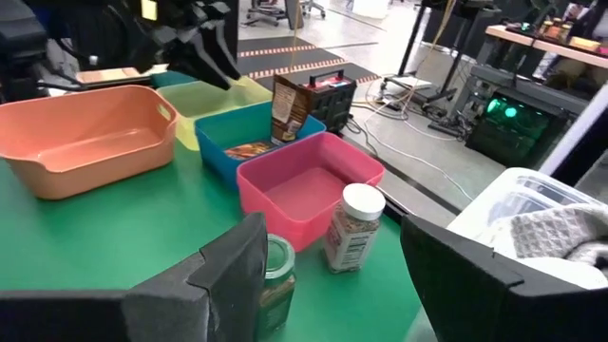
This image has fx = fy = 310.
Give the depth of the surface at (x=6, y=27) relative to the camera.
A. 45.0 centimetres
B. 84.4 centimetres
A. 45.0 centimetres
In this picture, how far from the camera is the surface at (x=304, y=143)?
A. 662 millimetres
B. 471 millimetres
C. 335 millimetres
B. 471 millimetres
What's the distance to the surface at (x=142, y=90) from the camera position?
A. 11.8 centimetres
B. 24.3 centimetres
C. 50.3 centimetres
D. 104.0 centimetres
C. 50.3 centimetres
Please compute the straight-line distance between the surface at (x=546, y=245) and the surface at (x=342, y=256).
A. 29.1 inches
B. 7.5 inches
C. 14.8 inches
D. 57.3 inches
B. 7.5 inches
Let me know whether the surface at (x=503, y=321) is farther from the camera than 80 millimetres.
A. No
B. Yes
A. No
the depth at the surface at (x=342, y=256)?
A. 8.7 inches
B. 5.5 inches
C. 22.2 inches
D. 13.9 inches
D. 13.9 inches
